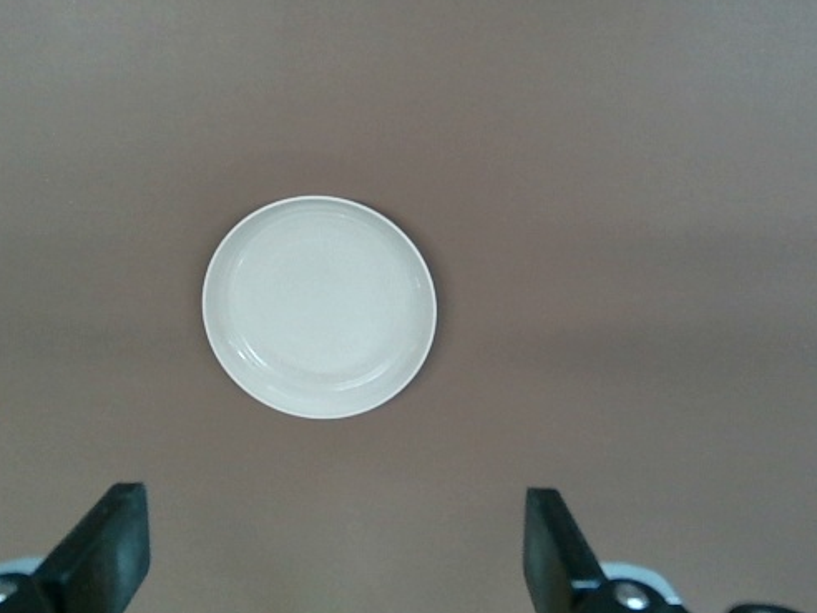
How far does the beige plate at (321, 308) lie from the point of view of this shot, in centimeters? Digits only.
56.4
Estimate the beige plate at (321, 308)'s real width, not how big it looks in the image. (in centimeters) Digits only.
20.0
